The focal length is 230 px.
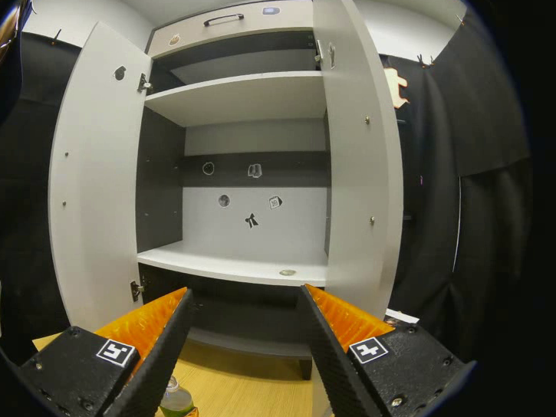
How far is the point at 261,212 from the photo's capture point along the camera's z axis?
2.480 feet

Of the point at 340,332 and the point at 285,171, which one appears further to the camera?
the point at 285,171

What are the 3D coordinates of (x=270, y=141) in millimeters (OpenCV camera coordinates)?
(-20, -251, 743)

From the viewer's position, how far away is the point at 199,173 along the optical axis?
0.786 meters

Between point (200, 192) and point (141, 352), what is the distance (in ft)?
2.514

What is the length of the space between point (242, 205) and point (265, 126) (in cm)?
31.8

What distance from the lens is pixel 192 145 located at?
78.5 cm

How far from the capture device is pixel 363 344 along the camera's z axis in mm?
75

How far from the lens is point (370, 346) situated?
0.237 ft

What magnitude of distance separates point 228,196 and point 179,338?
69.4cm

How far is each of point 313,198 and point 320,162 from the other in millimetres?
134

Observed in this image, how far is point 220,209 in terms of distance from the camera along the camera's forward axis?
77.8cm

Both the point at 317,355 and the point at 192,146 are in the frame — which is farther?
the point at 192,146

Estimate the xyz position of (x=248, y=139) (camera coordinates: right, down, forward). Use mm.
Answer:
(-95, -268, 756)

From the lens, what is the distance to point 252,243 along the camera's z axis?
30.03 inches

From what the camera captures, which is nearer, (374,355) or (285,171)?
(374,355)

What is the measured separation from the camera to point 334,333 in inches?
3.75
